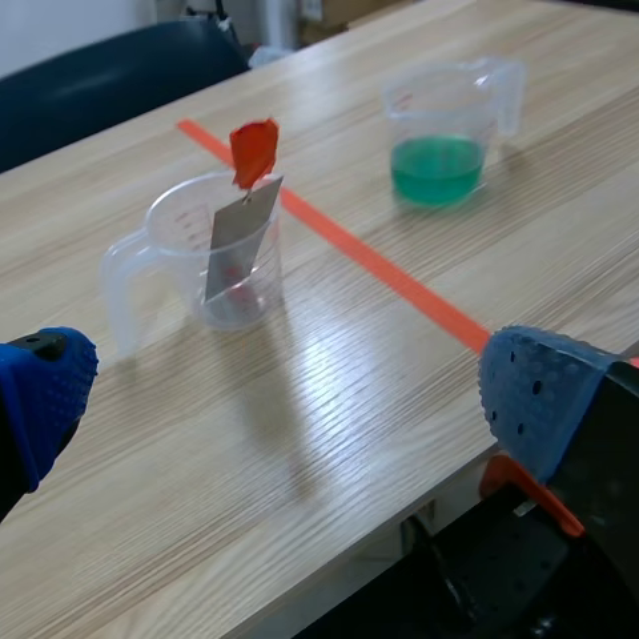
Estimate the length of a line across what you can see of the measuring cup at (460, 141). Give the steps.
True span ≈ 11.1 cm
Opposite edges: (452, 64), (466, 196)
Span in the image = √((466 - 452)² + (196 - 64)²) = 133 px
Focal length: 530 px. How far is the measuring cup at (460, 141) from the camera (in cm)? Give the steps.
Depth = focal length × true span / span in the image = 530 × 11.1 / 133 = 44.2 cm
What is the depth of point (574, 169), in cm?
44.8
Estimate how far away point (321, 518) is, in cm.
28.1
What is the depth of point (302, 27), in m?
2.576
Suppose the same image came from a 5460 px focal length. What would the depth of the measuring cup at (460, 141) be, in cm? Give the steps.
Depth = focal length × true span / span in the image = 5460 × 11.1 / 133 = 455.7 cm
